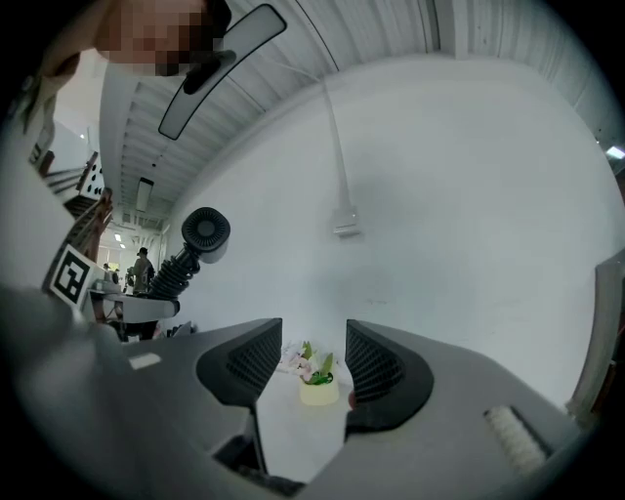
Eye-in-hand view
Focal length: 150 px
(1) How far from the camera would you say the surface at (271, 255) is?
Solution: 63.9 centimeters
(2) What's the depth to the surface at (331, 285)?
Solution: 48.9 centimeters
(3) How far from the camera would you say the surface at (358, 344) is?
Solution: 8.5 centimeters
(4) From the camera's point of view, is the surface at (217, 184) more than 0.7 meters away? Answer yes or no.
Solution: Yes
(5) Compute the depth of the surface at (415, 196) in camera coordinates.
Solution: 39.5 centimeters
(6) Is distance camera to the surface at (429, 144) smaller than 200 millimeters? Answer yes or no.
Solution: No
